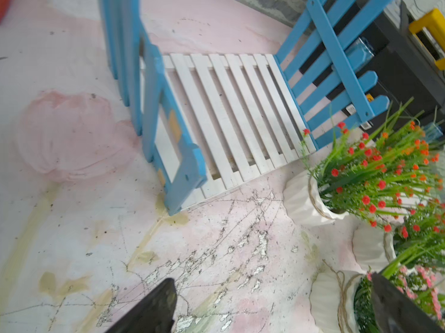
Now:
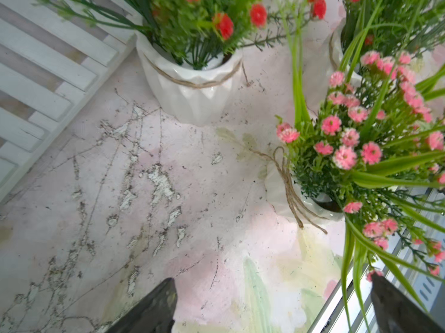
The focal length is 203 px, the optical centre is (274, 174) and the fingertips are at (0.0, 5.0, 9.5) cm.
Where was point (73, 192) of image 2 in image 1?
[223, 220]
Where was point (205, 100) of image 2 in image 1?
[317, 220]
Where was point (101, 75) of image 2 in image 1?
[270, 170]
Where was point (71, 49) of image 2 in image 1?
[266, 152]
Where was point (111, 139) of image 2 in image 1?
[253, 202]
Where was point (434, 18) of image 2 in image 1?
out of view
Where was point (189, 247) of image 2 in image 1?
[257, 297]
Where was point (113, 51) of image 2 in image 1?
[282, 163]
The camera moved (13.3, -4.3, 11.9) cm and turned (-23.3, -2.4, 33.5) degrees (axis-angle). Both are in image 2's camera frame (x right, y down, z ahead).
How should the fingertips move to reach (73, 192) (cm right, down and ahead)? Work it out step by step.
Same point in image 1: (223, 220)
Lens distortion: small
With the camera's turn undone = (223, 220) rotated by (23.3, 2.4, -33.5) degrees = (242, 158)
Disparity in x = 242 - 73 = 169 px
Pixels from centre = 242 - 274 = -32 px
Depth = (focal length * move right - pixels from centre * move ahead) / disparity = (203 * 13.3 - (-32) * 11.9) / 169 = (2699.9 - (-380.8)) / 169 = 3080.7 / 169 = 18.2 cm
Right of the camera = (x - centre x) * depth / focal length = (73 - 274) * 18.2 / 203 = -18.0 cm
Down from the camera = (y - centre y) * depth / focal length = (192 - 174) * 18.2 / 203 = 1.6 cm
From the fingertips = (right, down, depth) - fingertips = (-18.0, 1.6, 18.2) - (0.0, 5.0, 9.5) = (-18.0, -3.4, 8.7) cm
Would closing now pinch that exact spot? no
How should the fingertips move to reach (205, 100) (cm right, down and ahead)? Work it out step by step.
Same point in image 1: (317, 220)
Lens distortion: small
With the camera's turn undone = (317, 220) rotated by (23.3, 2.4, -33.5) degrees = (321, 106)
Disparity in x = 321 - 205 = 116 px
Pixels from centre = 321 - 274 = 47 px
Depth = (focal length * move right - pixels from centre * move ahead) / disparity = (203 * 13.3 - 47 * 11.9) / 116 = (2699.9 - 559.3) / 116 = 2140.6 / 116 = 18.5 cm
Right of the camera: about -6.3 cm
Down from the camera: about -6.3 cm
From the fingertips = (right, down, depth) - fingertips = (-6.3, -6.3, 18.5) - (0.0, 5.0, 9.5) = (-6.3, -11.3, 9.0) cm
Would closing now pinch that exact spot? no
